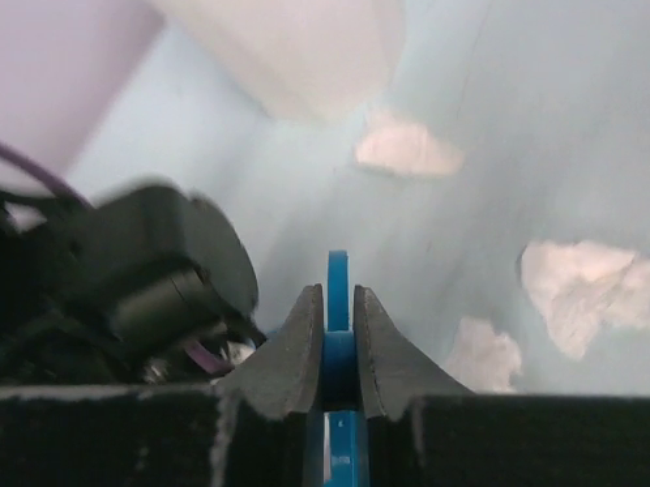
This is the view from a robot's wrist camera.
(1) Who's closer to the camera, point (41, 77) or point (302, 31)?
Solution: point (302, 31)
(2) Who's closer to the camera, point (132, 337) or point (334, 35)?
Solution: point (132, 337)
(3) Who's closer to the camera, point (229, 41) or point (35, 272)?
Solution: point (35, 272)
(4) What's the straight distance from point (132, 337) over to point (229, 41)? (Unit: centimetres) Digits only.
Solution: 26.4
